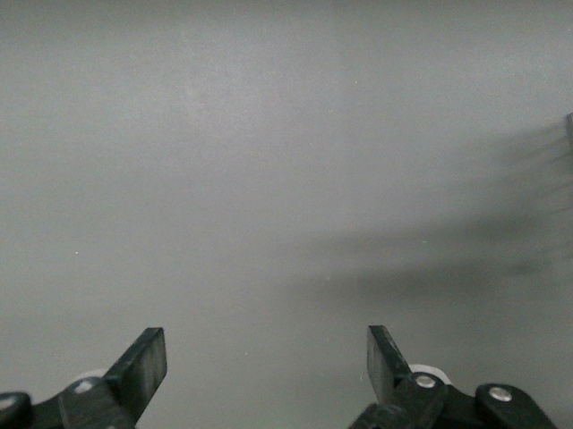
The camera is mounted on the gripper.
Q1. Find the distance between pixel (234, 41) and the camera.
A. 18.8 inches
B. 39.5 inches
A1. A.

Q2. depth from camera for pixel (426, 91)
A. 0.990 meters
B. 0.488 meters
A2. B.

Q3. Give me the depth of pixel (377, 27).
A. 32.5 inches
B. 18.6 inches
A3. B.

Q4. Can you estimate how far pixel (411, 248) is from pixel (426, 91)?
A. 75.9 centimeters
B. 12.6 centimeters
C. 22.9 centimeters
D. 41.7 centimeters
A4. C.

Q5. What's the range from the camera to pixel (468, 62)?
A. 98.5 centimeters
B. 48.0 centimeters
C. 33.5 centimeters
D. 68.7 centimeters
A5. B.

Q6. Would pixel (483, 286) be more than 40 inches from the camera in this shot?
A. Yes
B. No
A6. B.

